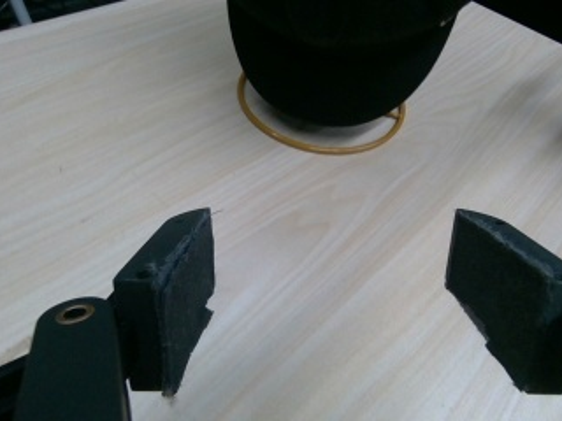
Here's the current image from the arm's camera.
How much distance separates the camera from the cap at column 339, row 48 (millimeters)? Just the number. 236
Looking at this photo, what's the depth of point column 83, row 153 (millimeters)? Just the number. 293
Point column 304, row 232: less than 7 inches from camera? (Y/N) N
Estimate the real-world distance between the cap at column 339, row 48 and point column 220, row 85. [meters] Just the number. 0.156
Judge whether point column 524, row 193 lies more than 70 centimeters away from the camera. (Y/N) N
